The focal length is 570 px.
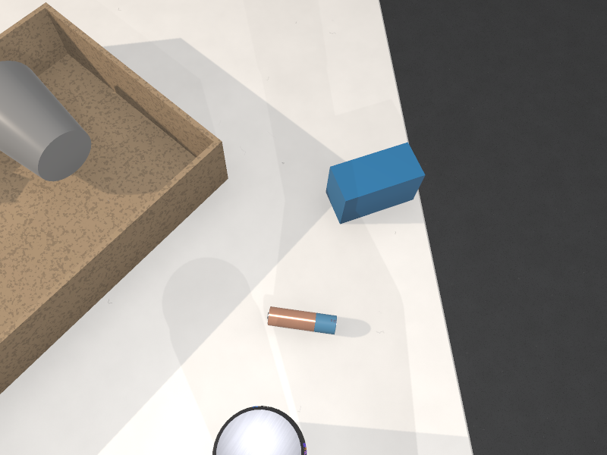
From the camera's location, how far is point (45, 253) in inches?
22.36

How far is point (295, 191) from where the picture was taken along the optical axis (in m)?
0.611

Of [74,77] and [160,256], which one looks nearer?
[160,256]

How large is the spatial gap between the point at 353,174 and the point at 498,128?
115.5 cm

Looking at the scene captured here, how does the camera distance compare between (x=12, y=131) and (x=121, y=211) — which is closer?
(x=12, y=131)

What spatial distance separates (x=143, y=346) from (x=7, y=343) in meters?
0.117

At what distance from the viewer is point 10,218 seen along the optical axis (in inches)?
22.89

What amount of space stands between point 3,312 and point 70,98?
9.87 inches

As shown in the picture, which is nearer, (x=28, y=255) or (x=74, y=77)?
(x=28, y=255)

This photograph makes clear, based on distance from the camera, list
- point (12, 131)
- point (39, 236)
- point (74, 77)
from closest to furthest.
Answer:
point (12, 131) < point (39, 236) < point (74, 77)

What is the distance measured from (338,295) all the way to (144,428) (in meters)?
0.219

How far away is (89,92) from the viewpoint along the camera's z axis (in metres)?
0.647

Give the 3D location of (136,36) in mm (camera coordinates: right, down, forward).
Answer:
(-203, -232, 686)

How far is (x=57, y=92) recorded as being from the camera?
646 millimetres

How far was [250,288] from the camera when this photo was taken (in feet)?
1.854

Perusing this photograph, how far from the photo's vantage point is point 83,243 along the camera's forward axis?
0.574 m

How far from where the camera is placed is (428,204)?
1.474 metres

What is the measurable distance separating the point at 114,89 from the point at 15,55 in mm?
105

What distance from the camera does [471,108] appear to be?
1.602m

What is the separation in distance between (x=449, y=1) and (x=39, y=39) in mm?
1450

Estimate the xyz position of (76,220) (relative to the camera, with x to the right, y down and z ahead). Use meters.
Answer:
(-0.235, -0.007, 0.584)

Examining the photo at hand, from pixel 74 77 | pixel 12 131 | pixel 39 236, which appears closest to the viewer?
pixel 12 131

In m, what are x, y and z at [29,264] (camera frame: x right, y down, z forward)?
(-0.273, 0.037, 0.563)
